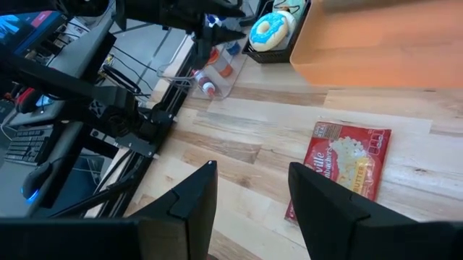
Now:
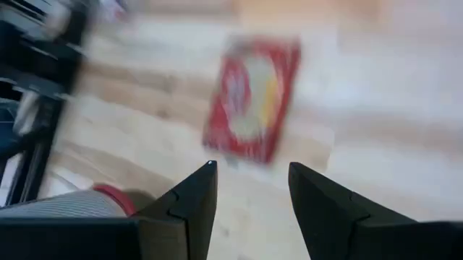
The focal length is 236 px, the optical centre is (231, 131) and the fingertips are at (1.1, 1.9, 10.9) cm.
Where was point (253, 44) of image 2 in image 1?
[342, 126]
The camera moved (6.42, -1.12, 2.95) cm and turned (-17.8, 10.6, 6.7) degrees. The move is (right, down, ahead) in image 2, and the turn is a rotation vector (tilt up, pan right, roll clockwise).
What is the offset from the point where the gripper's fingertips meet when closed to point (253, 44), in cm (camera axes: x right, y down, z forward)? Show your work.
In image 1: (342, 126)
Lens distortion: small
Corrected for the turn = (342, 126) rotated by (17.8, -10.6, -6.7) degrees = (292, 42)
Disparity in x = 292 - 253 = 39 px
Pixels from centre = 292 - 231 = 61 px
Depth = (focal length * move right - pixels from centre * move ahead) / disparity = (236 * 6.42 - 61 * 2.95) / 39 = (1515.12 - 179.95) / 39 = 1335.17 / 39 = 34.2 cm
Right of the camera = (x - centre x) * depth / focal length = (253 - 231) * 34.2 / 236 = 3.2 cm
Down from the camera = (y - centre y) * depth / focal length = (44 - 131) * 34.2 / 236 = -12.6 cm
Offset = (right, down, depth) - fingertips = (3.2, -12.6, 34.2) - (1.1, 1.9, 10.9) = (2.1, -14.5, 23.3) cm
Between the fingers? no
